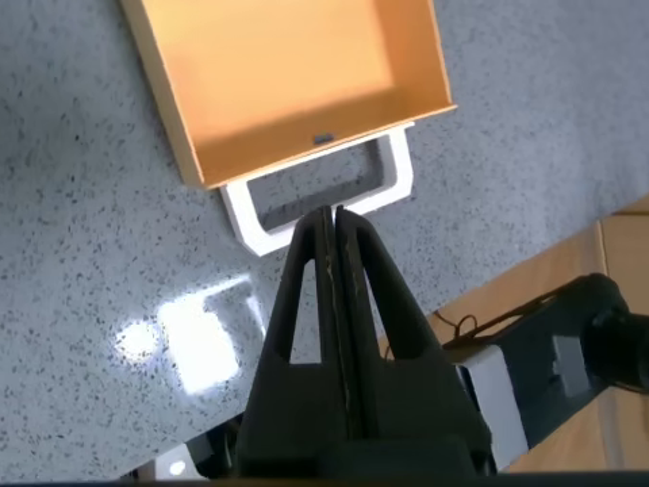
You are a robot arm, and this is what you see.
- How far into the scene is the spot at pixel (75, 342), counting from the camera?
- 10.7 in
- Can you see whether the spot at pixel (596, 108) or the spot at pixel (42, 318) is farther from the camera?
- The spot at pixel (596, 108)
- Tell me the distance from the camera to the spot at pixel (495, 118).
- 16.9 in
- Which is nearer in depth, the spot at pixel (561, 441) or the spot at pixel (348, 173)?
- The spot at pixel (348, 173)
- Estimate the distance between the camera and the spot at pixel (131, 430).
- 11.5 in
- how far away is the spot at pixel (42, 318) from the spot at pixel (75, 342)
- 1.0 in
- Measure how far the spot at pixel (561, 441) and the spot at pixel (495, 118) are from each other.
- 75.5 in
